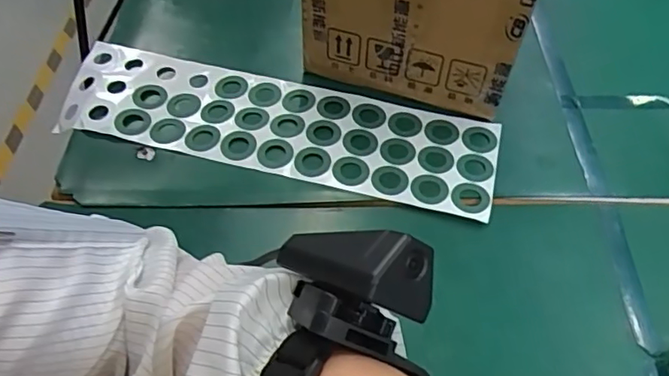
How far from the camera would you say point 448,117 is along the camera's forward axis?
0.53 m

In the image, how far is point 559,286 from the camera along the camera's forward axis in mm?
433

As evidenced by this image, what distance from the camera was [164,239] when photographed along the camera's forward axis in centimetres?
34.9

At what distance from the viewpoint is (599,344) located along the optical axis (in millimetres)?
408

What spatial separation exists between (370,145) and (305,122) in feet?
0.20

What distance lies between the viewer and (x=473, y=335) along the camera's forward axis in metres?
0.41

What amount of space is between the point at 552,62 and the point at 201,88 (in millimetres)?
360

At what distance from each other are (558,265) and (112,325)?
1.075 ft

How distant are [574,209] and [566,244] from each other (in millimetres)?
37

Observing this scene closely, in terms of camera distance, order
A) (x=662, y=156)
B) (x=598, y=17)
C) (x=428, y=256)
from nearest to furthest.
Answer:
1. (x=428, y=256)
2. (x=662, y=156)
3. (x=598, y=17)

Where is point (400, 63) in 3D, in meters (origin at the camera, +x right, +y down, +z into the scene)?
(0.059, -0.112, 0.508)

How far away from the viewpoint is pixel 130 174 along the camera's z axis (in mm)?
479

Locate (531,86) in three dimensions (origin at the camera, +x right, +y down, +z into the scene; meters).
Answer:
(0.194, -0.099, 0.553)

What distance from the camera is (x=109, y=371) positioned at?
0.30 m

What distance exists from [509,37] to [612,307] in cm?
22.3

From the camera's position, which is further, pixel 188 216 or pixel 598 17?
pixel 598 17

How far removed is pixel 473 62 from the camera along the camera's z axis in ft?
1.58

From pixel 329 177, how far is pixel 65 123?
25.1cm

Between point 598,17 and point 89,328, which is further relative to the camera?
point 598,17

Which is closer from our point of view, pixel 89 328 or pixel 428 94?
pixel 89 328

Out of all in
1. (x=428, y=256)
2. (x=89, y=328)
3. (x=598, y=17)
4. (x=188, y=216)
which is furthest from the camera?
(x=598, y=17)

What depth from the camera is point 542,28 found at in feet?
2.03

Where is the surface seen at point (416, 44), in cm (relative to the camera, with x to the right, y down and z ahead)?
(7.1, -12.4, 48.6)
